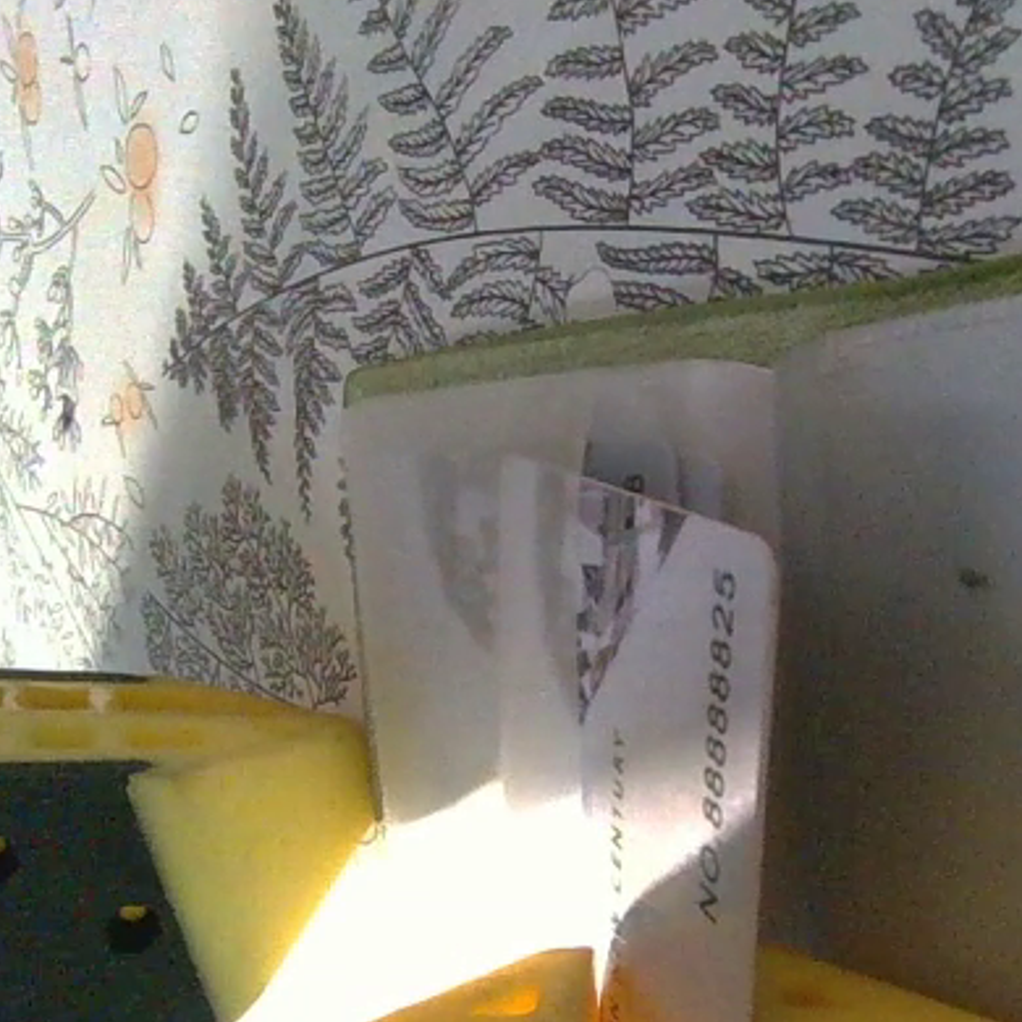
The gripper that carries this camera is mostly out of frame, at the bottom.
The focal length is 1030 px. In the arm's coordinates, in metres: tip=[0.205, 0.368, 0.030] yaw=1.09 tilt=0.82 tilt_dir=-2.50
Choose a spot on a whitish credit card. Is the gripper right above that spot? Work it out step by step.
Whitish credit card: at (687, 766)
Where the gripper would land: (660, 997)
Error right in the image ~ 0.011 m
Error up in the image ~ 0.025 m
Image right, in the arm's axes = (cos(yaw), sin(yaw)) = (cos(1.09), sin(1.09)) = (0.462, 0.887)
Image up, in the arm's axes = (-sin(yaw), cos(yaw)) = (-0.887, 0.462)
Move = error right * image right + error up * image up = 0.011 * (0.462, 0.887) + 0.025 * (-0.887, 0.462) = (-0.017, 0.021) m
New position = tip + move = (0.205, 0.368) + (-0.017, 0.021) = (0.188, 0.389) m
Distance to move = sqrt((-0.017)**2 + 0.021**2) = 0.027 m
Lined up (within 0.02 m)? 0.027 >= 0.02, so no
